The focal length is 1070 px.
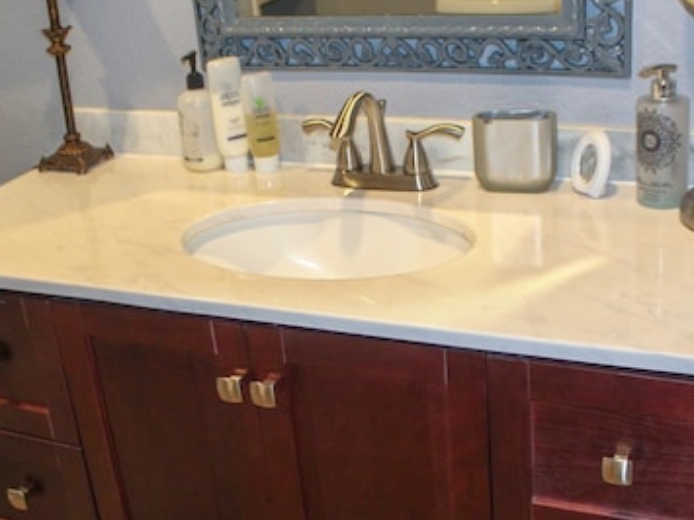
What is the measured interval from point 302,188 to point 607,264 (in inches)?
20.6

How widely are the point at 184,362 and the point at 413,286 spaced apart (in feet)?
0.98

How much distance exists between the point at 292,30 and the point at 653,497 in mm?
876

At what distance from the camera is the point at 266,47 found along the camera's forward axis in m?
1.64

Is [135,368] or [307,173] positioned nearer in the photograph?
[135,368]

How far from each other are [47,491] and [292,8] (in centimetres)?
78

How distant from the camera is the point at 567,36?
1.43 metres

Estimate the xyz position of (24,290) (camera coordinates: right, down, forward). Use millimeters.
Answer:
(-409, 39, 1362)

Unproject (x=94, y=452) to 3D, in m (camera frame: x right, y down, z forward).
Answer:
(-0.33, 0.26, 1.42)

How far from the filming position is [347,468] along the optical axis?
1.25 metres

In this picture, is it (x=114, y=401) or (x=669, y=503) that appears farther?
(x=114, y=401)

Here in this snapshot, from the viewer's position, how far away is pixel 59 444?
1448 millimetres

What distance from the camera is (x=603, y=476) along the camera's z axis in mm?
1094

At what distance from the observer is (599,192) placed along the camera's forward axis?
4.62 ft

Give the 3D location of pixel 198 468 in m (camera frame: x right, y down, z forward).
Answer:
(-0.19, 0.26, 1.35)

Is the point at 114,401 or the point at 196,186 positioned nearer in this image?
the point at 114,401

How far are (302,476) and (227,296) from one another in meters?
0.24

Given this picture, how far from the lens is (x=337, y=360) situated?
1.19 meters

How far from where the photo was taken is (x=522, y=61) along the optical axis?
4.82ft

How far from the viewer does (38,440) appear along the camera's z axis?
147cm

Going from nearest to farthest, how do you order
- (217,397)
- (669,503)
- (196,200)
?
1. (669,503)
2. (217,397)
3. (196,200)

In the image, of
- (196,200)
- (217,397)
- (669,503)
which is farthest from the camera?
(196,200)

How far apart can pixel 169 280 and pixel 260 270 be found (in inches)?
10.3
